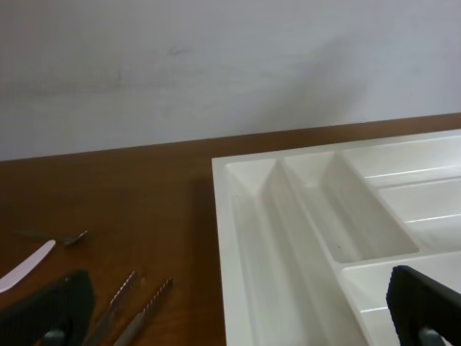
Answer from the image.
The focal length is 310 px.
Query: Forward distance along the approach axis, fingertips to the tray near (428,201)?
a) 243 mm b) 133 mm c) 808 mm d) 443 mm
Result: a
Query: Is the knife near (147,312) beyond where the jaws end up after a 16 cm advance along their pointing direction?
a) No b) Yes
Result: a
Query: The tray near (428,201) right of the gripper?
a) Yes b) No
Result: a
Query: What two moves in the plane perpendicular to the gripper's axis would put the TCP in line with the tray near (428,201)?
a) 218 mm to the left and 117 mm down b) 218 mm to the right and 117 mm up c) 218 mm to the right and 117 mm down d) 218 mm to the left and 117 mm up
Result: c
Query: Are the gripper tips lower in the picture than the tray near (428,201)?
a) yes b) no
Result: a
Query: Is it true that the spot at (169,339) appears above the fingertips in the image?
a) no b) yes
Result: a
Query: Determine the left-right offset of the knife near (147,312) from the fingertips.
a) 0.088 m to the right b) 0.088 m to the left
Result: b
